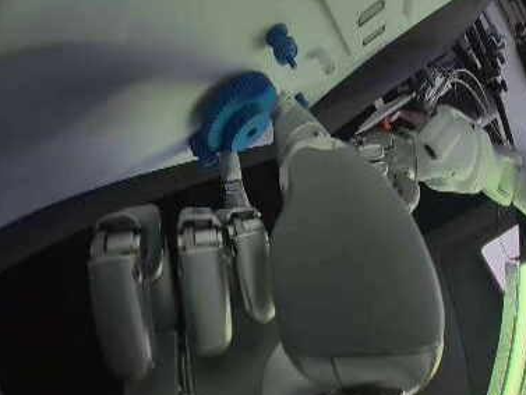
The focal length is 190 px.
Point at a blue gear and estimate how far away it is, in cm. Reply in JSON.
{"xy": [237, 113], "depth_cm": 12.1}
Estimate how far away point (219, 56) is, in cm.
8.8
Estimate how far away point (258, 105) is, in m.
0.12
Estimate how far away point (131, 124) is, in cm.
8.5
